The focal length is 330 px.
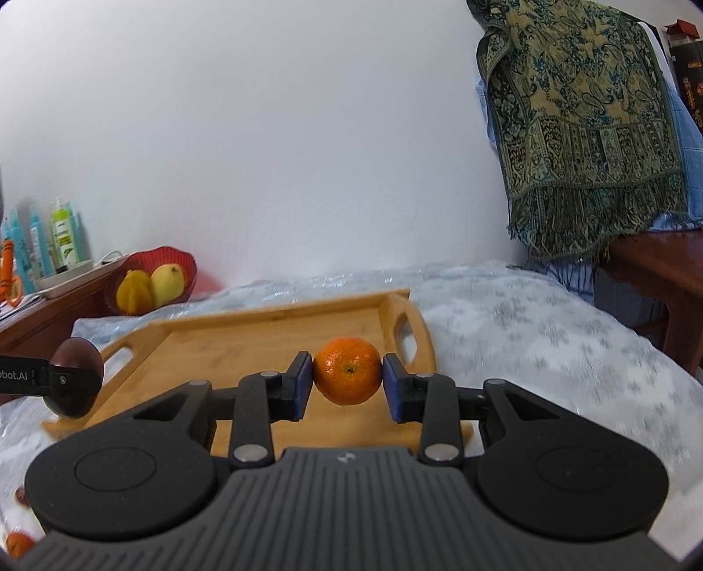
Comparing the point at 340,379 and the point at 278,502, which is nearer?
the point at 278,502

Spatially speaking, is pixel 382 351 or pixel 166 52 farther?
pixel 166 52

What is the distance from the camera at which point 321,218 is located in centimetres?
70.2

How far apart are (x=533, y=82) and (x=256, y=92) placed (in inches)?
23.26

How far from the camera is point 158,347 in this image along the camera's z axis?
1.248 ft

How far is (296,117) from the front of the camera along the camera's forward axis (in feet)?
2.090

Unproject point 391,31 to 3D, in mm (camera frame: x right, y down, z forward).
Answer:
(95, -554, 568)

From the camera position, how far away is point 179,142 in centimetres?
65.4

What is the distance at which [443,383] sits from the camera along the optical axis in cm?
9.1

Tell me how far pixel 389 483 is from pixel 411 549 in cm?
1.5

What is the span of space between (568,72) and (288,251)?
30.26 inches

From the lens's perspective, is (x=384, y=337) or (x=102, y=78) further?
(x=102, y=78)

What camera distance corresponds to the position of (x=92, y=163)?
66.3 centimetres

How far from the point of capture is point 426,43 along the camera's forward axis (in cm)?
57.3

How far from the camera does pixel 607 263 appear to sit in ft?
1.593

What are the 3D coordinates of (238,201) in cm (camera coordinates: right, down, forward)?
(-24.8, -18.0, 69.6)

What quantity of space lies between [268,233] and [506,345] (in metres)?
0.568

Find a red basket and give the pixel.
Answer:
(175, 259)
